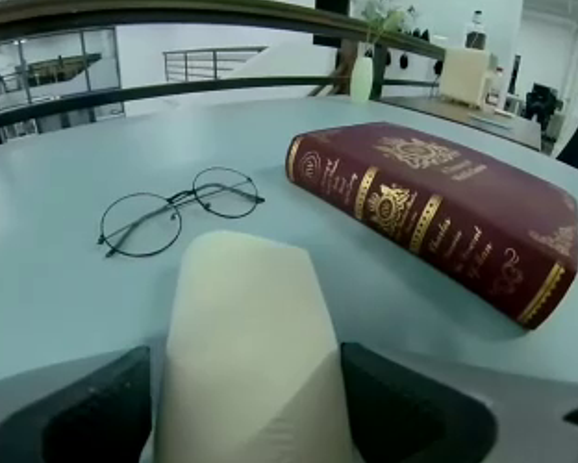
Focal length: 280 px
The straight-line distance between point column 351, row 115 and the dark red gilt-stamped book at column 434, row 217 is 47.9 cm.
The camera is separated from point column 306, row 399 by 7.4 cm.
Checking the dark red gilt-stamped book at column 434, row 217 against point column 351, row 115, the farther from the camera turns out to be point column 351, row 115.
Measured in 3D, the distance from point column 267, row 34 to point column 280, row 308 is 470.0 cm.
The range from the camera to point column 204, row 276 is 9.7 cm.
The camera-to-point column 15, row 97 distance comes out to 373.9 cm.
